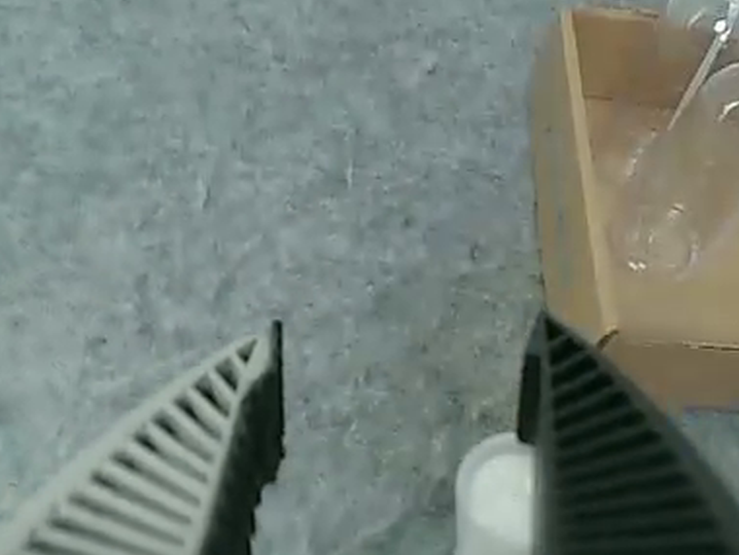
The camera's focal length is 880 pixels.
The spot at pixel column 652, row 258 or the spot at pixel column 683, row 476, farther from camera?
Answer:
the spot at pixel column 652, row 258
For this image, determine the depth of the spot at pixel column 522, row 226. A rough figure will do.
Answer:
around 32 centimeters
Measured from the camera, is the spot at pixel column 129, row 43 farther than the spot at pixel column 677, row 485? Write 1 for yes and 0 for no.
Answer:
1
Does the spot at pixel column 391, row 337 lie beyond 40 centimeters of the camera? Write 1 for yes and 0 for no.
Answer:
0
I'd like the distance from the camera to the spot at pixel column 181, row 250. A rough figure will do.
Answer:
around 30 centimeters
